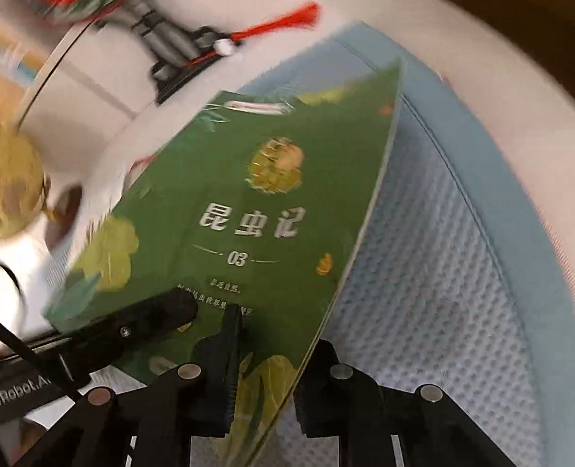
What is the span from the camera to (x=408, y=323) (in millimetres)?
118

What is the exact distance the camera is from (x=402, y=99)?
161 millimetres

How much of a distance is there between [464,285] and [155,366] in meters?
0.14

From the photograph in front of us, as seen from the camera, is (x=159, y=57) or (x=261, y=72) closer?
(x=261, y=72)

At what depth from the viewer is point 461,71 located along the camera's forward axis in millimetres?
153

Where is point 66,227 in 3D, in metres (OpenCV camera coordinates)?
(-0.353, -0.011, 0.379)

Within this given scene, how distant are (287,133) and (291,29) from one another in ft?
0.67

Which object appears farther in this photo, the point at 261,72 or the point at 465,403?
the point at 261,72

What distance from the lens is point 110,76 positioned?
0.34 m

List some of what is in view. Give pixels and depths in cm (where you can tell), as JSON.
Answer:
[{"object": "green book", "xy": [256, 211]}, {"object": "blue mat", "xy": [448, 259], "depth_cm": 12.0}, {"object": "red tassel", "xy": [285, 19], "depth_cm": 28.7}]

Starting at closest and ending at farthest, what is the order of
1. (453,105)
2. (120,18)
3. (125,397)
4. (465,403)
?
(125,397) < (465,403) < (453,105) < (120,18)

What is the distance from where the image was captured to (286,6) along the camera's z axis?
309 mm

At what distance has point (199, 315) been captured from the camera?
0.12 meters

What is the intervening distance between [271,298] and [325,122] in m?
0.10

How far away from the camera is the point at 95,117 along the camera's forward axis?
0.38 meters

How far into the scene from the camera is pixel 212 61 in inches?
13.08

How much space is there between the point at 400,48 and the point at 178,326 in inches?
9.08

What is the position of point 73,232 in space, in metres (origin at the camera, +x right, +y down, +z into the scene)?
(-0.312, -0.003, 0.349)
